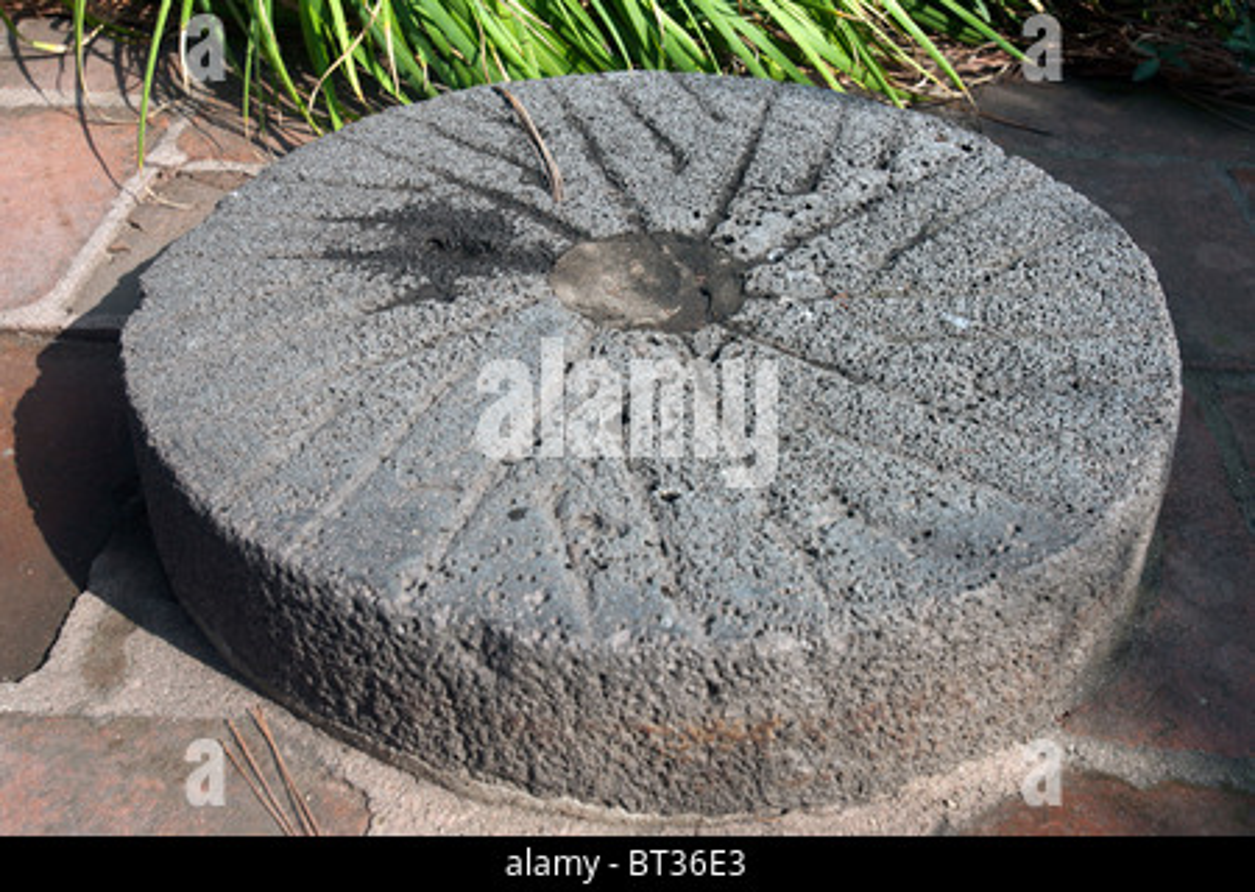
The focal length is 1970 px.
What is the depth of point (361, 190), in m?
1.290
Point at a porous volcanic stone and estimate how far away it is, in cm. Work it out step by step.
Location: (662, 550)
Opposite edges: (135, 416), (1164, 458)
Apparent size = √((1164 − 135)² + (458 − 416)²) = 1030 px
Physical size ≈ 57.4 cm
Distance = focal length × physical size ÷ apparent size = 1970 × 57.4 ÷ 1030 = 109.8 cm
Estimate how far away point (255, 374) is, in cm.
114.0
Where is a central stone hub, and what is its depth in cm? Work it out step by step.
Location: (648, 282)
Opposite edges: (550, 277), (740, 288)
Apparent size = √((740 − 550)² + (288 − 277)²) = 190 px
Physical size ≈ 11.6 cm
Distance = focal length × physical size ÷ apparent size = 1970 × 11.6 ÷ 190 = 120.3 cm
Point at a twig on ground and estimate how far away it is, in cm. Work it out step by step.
Location: (285, 776)
Opposite edges: (255, 706), (316, 834)
Apparent size = √((316 − 255)² + (834 − 706)²) = 142 px
Physical size ≈ 7.8 cm
Distance = focal length × physical size ÷ apparent size = 1970 × 7.8 ÷ 142 = 108.2 cm
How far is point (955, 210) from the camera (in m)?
1.267
